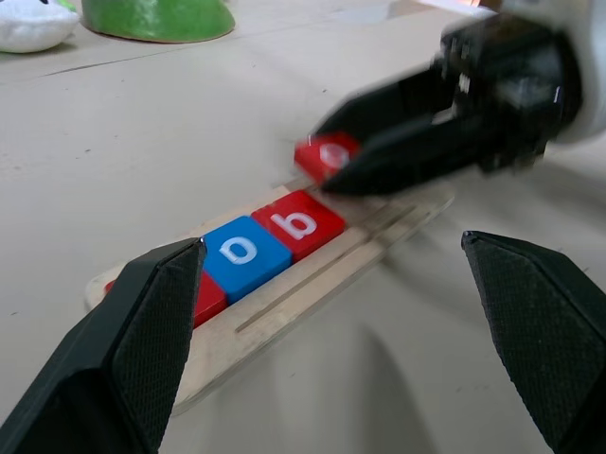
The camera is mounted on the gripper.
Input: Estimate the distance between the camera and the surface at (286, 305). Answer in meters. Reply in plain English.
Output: The distance from the camera to the surface at (286, 305) is 0.134 metres.
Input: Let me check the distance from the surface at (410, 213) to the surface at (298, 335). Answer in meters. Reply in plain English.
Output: In the real scene, the surface at (410, 213) and the surface at (298, 335) are separated by 0.086 metres, point to point.
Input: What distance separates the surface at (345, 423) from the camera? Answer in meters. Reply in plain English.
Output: The camera is separated from the surface at (345, 423) by 0.108 metres.
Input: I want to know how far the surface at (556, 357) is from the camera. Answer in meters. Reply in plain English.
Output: Looking through the camera, the surface at (556, 357) is about 0.067 metres away.
